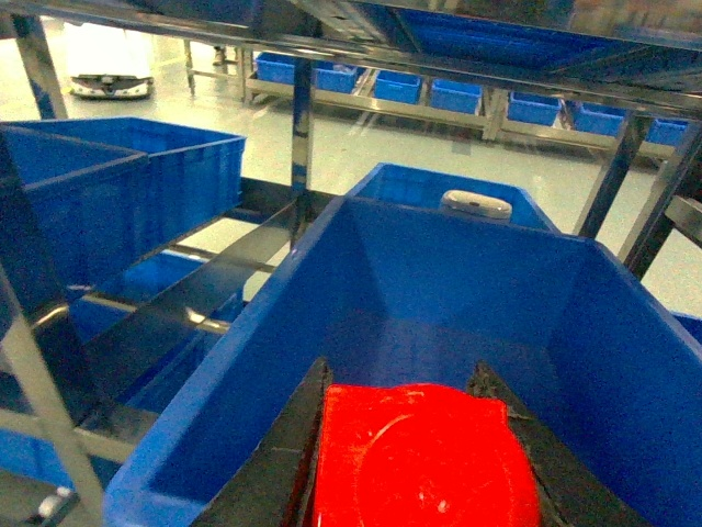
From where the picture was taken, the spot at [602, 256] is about 52 centimetres away.
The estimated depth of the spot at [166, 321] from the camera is 55 centimetres.
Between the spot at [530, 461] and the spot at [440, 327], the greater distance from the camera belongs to the spot at [440, 327].
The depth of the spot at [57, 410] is 39 centimetres.
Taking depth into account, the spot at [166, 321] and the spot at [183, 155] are 37 centimetres apart.
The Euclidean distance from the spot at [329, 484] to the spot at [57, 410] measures 43 centimetres.
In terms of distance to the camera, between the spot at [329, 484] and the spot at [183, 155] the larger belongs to the spot at [183, 155].
